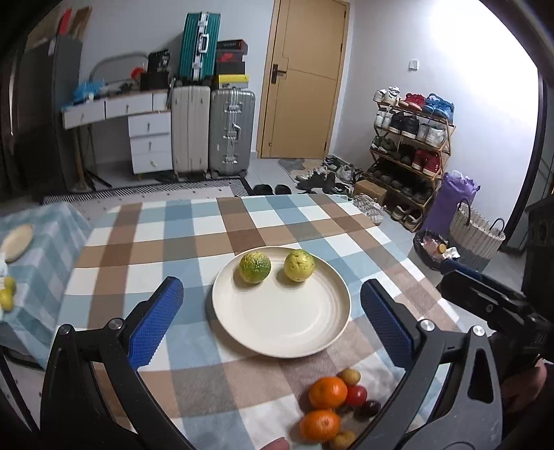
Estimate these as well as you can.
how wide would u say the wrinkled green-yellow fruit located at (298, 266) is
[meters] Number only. 0.048
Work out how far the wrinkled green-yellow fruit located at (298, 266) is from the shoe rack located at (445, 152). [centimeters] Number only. 157.7
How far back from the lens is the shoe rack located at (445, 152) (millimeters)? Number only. 1122
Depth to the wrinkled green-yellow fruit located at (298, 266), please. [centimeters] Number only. 31.4
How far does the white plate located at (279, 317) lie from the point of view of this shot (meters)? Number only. 0.275
